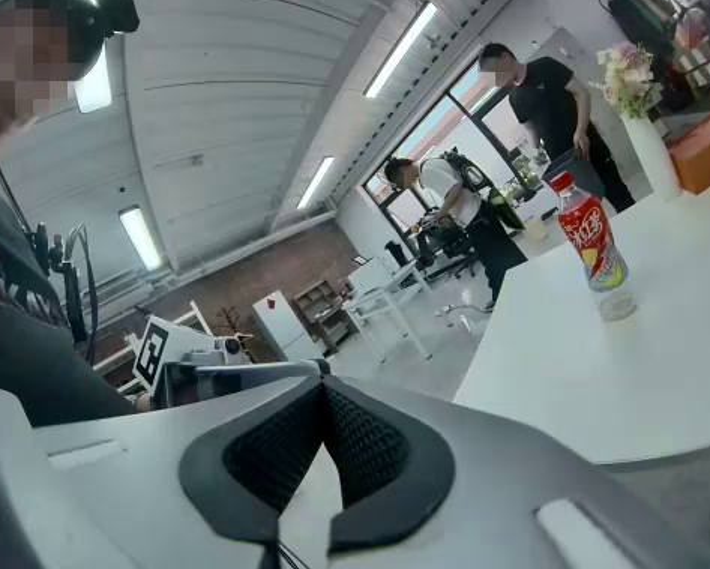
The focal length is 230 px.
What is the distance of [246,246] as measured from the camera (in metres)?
3.826

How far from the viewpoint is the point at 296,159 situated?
9.388 ft

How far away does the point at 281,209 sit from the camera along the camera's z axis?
376.4 cm

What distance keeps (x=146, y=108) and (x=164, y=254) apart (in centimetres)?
217.8

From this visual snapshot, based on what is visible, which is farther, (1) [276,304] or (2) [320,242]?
(2) [320,242]

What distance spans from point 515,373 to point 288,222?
4979mm

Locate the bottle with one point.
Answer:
(592, 251)

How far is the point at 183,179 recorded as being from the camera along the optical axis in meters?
1.895

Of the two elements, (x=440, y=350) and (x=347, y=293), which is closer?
(x=440, y=350)

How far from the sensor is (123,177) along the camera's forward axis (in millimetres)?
1296

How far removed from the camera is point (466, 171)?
58.87 inches

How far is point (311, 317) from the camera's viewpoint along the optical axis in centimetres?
440.7

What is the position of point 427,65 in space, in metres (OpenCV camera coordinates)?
(1.262, -3.368, 2.595)

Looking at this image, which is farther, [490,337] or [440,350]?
[440,350]

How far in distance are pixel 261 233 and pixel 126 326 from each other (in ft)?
10.142

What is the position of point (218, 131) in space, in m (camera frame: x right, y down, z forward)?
(-1.324, -1.511, 1.688)

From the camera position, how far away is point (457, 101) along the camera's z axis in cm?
304.3

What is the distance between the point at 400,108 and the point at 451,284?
318.4cm
